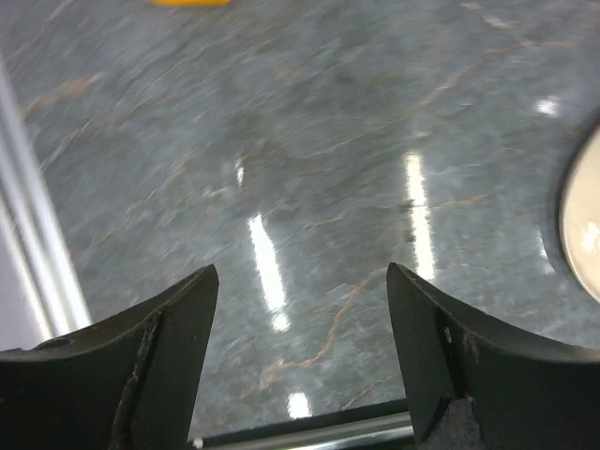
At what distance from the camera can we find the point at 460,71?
28.7 centimetres

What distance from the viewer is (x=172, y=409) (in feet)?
0.326

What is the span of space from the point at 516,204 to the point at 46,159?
1.263 ft

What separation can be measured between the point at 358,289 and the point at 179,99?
21.2 cm

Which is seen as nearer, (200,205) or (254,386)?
(200,205)

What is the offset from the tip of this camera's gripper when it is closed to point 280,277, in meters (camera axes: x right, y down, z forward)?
(-0.019, 0.026, 0.166)

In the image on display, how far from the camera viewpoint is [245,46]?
273 mm

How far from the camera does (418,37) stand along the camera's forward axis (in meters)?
0.279

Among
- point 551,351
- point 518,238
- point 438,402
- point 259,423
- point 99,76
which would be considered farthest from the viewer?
point 259,423

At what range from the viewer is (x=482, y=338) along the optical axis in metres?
0.077

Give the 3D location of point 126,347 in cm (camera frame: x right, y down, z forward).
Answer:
(-3.6, 2.4, 7.4)

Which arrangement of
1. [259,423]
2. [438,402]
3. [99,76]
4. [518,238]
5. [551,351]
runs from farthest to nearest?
[259,423] → [518,238] → [99,76] → [438,402] → [551,351]

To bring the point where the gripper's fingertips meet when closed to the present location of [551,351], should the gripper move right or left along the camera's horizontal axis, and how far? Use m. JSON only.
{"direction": "right", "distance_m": 0.050}

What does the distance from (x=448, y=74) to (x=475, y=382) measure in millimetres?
273

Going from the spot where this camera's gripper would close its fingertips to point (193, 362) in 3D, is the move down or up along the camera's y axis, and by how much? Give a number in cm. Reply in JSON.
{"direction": "down", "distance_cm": 2.5}

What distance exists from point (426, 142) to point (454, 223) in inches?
2.92

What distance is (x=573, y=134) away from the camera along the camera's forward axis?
303 mm

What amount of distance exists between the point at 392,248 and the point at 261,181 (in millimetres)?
125

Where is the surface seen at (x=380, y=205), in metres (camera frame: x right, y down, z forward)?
(0.062, -0.017, 0.307)

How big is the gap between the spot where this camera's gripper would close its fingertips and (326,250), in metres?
0.164

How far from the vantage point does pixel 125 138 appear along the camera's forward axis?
282 millimetres

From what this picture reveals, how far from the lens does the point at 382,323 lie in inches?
13.03

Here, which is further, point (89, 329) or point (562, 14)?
point (562, 14)

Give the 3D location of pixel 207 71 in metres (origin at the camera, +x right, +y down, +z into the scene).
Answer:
(-0.074, -0.116, 0.275)

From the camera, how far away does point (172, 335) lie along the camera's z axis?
98 mm

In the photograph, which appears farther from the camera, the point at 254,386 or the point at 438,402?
the point at 254,386
